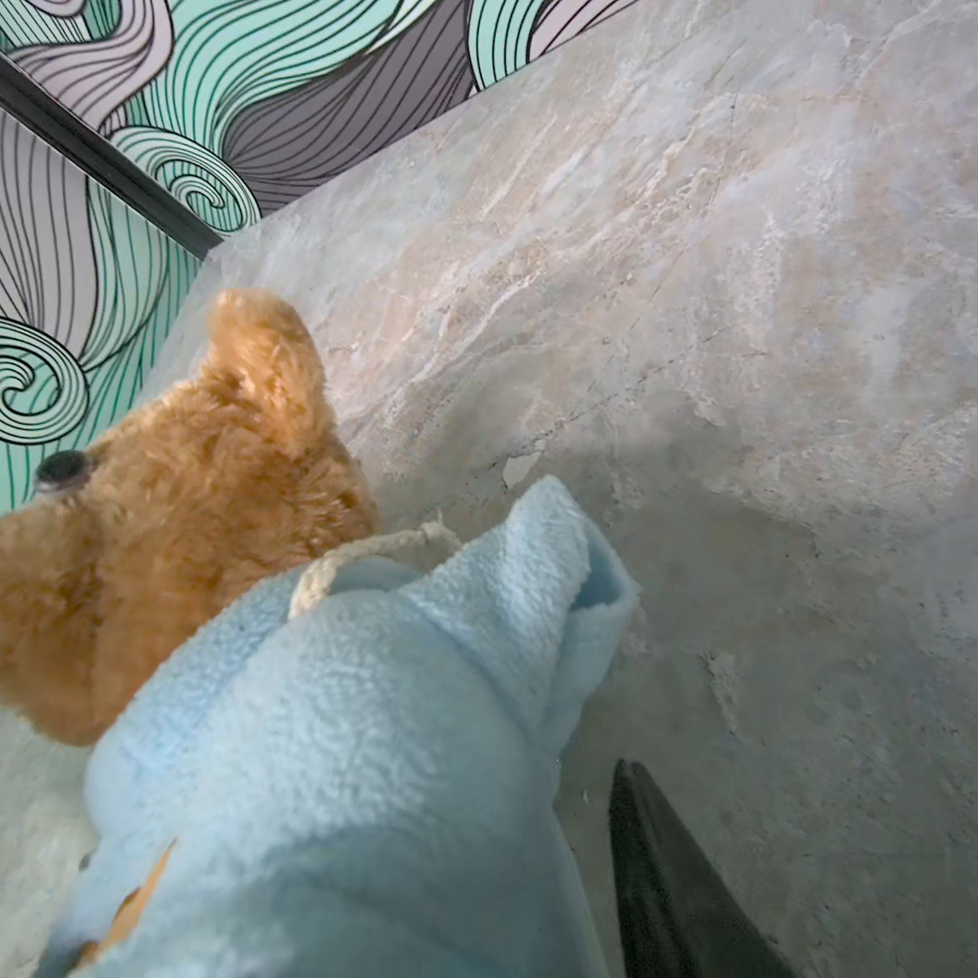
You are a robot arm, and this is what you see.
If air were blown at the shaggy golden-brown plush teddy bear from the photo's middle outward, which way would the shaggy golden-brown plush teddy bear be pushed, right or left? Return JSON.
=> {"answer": "left"}
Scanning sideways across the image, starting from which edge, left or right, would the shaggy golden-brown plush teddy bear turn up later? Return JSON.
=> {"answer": "right"}
